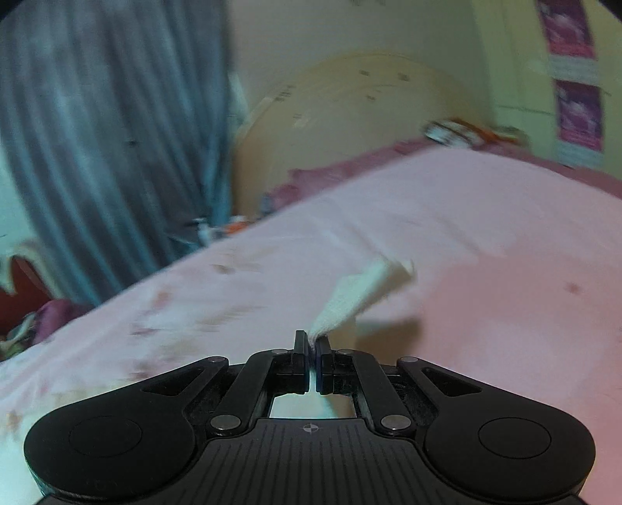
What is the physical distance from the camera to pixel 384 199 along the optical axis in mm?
421

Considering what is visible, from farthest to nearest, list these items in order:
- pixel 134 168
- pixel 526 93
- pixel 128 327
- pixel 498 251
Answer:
pixel 526 93 > pixel 134 168 > pixel 128 327 > pixel 498 251

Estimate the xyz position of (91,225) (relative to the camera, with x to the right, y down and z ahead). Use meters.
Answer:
(-1.169, -0.230, 1.196)

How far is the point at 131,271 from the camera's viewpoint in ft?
4.595

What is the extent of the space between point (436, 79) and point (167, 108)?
1.641 metres

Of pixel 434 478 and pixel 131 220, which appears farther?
pixel 131 220

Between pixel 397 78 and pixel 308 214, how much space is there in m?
1.510

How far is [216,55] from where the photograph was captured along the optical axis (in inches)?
42.17

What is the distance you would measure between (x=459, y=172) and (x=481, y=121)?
6.507 feet

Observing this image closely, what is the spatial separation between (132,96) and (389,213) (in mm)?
1389

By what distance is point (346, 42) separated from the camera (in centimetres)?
124.0

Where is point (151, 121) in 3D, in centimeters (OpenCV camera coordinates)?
(-78.3, -72.3, 112.2)

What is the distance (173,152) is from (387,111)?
1.214 m

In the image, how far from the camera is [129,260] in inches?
54.02

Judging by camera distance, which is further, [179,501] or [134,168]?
[134,168]

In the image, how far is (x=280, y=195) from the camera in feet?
4.768

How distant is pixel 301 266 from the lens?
350mm

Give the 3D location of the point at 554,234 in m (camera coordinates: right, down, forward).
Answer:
(0.272, -0.039, 0.238)

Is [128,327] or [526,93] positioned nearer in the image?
[128,327]

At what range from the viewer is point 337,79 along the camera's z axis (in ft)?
4.350

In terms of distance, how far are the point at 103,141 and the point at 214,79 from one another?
0.620 meters

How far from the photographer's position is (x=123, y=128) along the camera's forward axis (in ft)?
3.465

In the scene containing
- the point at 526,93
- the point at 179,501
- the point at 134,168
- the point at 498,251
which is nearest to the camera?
the point at 179,501
